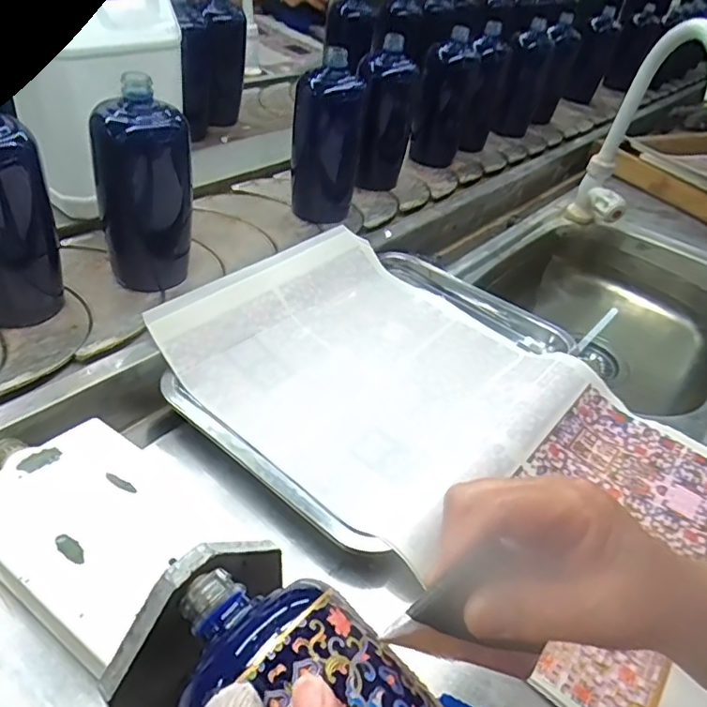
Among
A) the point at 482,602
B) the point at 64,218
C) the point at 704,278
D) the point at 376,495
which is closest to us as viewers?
the point at 482,602

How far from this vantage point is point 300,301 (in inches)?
23.35

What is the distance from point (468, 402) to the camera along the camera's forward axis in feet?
1.67

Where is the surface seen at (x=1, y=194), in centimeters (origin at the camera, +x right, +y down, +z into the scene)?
(-27.3, -12.3, 44.5)

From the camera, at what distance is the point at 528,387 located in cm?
51.4

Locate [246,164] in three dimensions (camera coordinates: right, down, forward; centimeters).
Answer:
(-16.3, -28.7, 87.1)

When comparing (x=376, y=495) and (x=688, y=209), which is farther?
(x=688, y=209)

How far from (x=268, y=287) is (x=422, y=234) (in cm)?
25.2

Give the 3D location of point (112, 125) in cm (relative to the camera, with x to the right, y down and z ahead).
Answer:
(-20.6, -19.5, 48.9)

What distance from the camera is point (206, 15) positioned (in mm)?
836

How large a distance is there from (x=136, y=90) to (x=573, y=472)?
48.7 centimetres

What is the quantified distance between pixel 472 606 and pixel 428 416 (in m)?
0.28

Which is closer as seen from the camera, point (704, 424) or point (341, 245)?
point (704, 424)

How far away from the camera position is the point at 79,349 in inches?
19.29

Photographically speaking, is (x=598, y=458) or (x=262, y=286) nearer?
(x=598, y=458)

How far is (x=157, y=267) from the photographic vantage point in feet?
1.87

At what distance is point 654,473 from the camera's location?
0.48 meters

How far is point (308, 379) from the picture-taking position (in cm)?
52.6

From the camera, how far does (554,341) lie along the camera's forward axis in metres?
0.58

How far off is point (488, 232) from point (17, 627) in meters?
0.79

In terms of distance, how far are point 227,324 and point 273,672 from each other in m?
0.37

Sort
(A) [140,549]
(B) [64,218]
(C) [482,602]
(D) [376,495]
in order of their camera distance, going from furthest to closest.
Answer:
(B) [64,218] > (D) [376,495] > (A) [140,549] > (C) [482,602]

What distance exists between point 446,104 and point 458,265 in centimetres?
32.1
